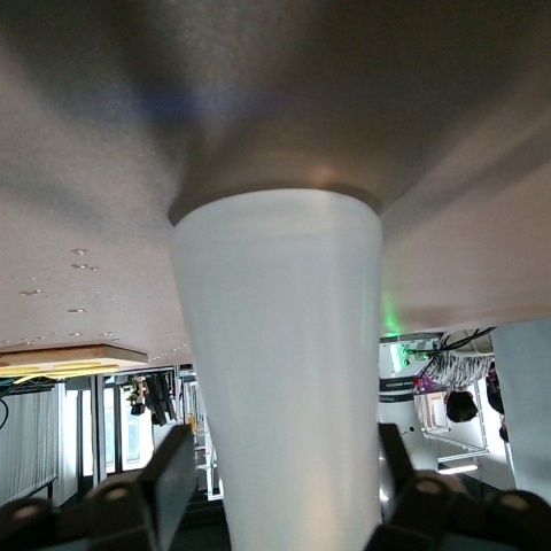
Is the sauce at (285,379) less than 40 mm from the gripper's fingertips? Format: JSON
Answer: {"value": false}
